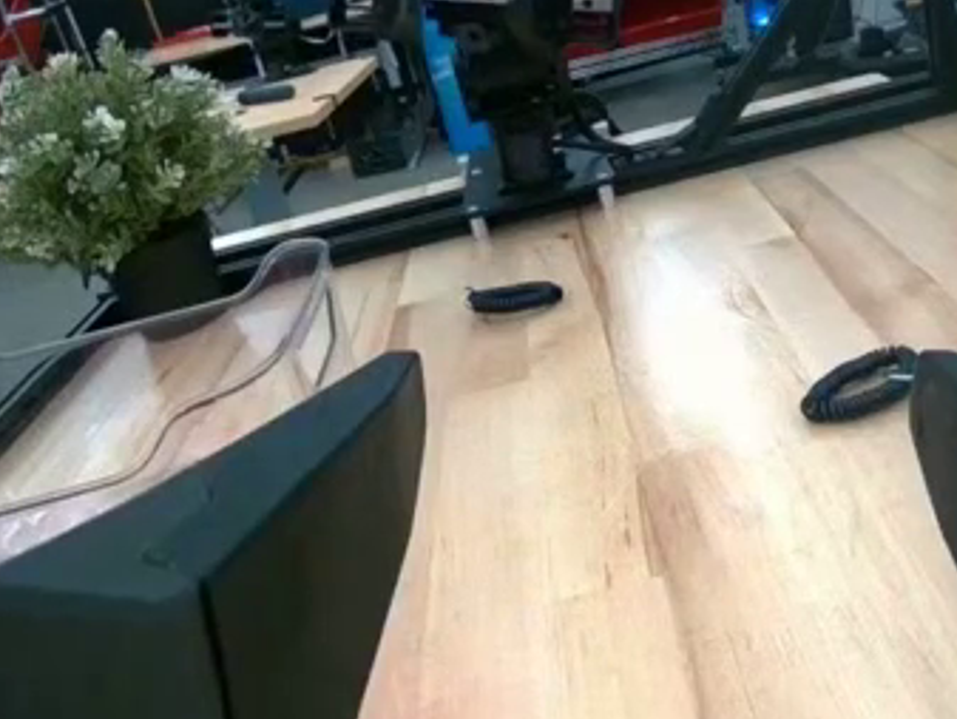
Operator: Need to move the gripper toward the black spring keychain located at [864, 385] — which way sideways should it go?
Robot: Right.
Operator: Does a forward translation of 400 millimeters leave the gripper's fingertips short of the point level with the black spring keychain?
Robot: Nope.
